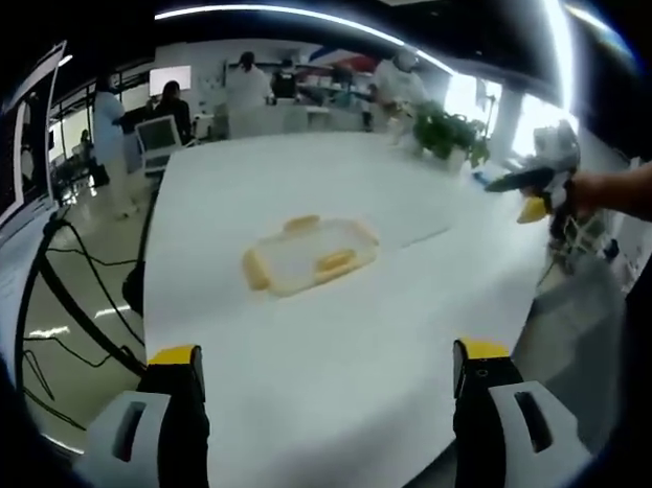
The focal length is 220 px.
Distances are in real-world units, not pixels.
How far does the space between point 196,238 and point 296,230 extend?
0.175 m

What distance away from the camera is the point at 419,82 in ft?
4.445

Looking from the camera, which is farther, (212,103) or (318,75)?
(318,75)

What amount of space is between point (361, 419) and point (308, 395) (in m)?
0.055

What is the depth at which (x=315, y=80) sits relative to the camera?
335.6 cm

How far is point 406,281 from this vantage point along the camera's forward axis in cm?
30.0

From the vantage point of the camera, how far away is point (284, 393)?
17.0 centimetres

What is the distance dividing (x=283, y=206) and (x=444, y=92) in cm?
563.4

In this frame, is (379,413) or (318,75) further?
(318,75)

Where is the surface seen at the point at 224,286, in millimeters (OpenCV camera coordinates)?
(-131, 55, 263)

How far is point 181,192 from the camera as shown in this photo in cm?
46.3

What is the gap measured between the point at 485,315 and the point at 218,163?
789mm

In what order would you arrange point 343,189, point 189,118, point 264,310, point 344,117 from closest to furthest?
1. point 264,310
2. point 343,189
3. point 189,118
4. point 344,117

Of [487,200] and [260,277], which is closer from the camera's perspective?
[260,277]

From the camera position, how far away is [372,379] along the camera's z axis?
0.188 metres

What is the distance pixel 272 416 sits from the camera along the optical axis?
0.493 feet

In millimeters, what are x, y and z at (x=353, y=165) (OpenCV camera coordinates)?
(87, -252, 680)

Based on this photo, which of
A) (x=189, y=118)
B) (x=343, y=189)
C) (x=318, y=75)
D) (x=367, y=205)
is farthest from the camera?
(x=318, y=75)

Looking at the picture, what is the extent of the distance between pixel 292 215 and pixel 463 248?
1.111ft

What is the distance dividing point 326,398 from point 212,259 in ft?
0.794

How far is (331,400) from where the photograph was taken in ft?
0.554

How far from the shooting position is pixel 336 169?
626 millimetres

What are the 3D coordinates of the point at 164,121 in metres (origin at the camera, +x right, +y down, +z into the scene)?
(-1.215, -0.917, 1.147)
